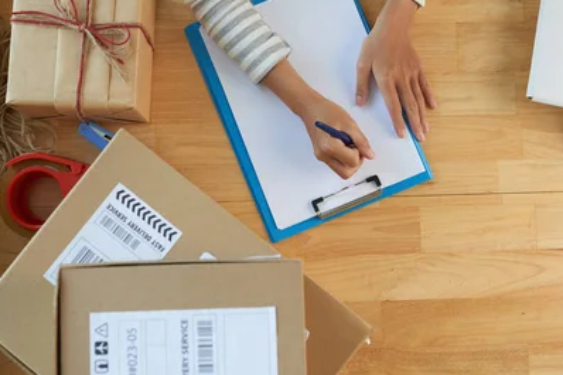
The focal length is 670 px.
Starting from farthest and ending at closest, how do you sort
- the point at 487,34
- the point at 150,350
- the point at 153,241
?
the point at 487,34, the point at 153,241, the point at 150,350

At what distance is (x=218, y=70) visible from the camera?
2.59ft

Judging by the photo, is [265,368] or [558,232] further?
[558,232]

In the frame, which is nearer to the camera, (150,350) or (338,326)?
(150,350)

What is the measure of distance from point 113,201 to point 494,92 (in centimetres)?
48

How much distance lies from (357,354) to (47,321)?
36 cm

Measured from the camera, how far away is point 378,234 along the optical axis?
0.78 meters

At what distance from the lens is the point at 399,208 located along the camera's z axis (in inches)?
30.9

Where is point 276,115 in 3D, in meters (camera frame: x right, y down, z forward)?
(-0.01, -0.08, 0.78)

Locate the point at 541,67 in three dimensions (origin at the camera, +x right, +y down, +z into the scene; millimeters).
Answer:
(304, -140, 790)

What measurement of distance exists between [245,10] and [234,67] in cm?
7

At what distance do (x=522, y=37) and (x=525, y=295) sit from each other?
310mm

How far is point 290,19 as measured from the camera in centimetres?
81

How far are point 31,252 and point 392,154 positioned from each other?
418 millimetres

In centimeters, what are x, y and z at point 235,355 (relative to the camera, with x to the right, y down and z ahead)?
(-3, 10, 41)

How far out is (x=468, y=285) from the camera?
780 mm

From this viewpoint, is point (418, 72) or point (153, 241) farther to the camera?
point (418, 72)

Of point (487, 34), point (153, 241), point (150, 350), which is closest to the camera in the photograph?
point (150, 350)

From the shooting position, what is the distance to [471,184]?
2.60ft

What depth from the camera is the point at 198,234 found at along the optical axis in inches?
22.7

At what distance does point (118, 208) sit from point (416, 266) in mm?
372

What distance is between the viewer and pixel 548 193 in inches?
31.3

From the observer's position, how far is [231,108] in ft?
2.57
